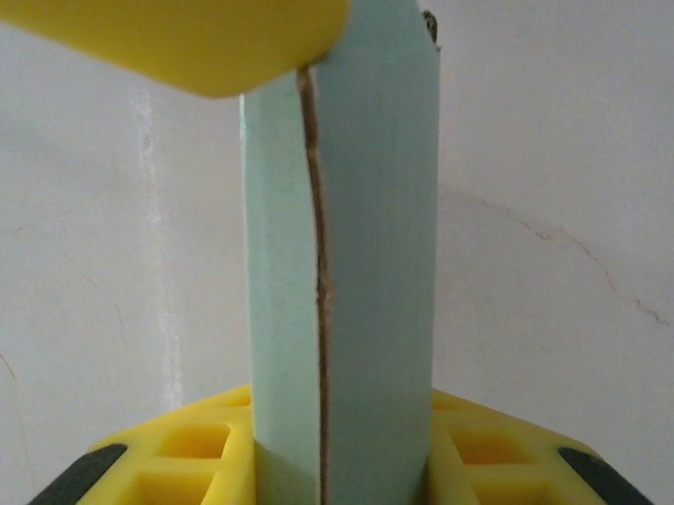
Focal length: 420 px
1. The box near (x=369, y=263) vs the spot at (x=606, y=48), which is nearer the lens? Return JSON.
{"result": "box near (x=369, y=263)"}
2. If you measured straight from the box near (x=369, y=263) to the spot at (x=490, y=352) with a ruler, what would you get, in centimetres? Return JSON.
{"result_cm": 15.8}
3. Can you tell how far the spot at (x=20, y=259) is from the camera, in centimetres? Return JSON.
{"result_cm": 20.2}
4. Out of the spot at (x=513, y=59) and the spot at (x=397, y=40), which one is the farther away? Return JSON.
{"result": "spot at (x=513, y=59)"}
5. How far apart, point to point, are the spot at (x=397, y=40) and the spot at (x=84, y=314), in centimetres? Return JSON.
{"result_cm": 20.6}
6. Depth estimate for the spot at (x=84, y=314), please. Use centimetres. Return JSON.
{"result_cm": 20.2}
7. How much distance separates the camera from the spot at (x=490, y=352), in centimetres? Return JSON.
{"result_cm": 19.1}
